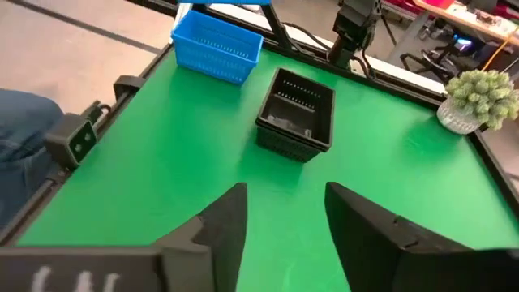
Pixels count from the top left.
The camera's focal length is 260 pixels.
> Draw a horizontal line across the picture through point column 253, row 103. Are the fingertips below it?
yes
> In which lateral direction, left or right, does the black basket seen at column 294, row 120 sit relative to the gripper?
right
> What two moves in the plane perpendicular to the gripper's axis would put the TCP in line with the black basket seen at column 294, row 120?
1.9 inches to the right, 2.5 inches down
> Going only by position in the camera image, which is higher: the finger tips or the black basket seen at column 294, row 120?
the black basket seen at column 294, row 120
